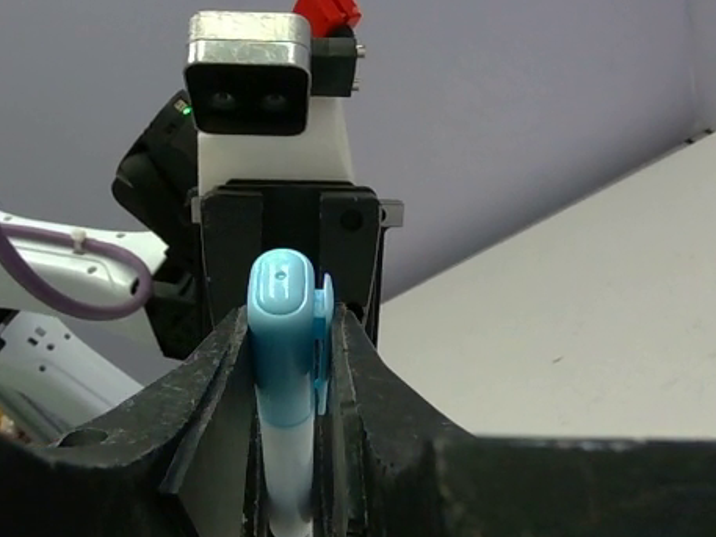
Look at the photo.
Prompt: How much distance separates the camera from pixel (160, 327) (m)?
Response: Roughly 0.355 m.

Prompt: Of the two, pixel (395, 68) and pixel (74, 401), which one is farther back?
Response: Pixel (395, 68).

Prompt: So how far is pixel (74, 401) from pixel (395, 68) (m)?
Response: Roughly 0.514 m.

Prompt: what depth is pixel (38, 163) at
Report lengths in m.
Response: Roughly 0.662 m.

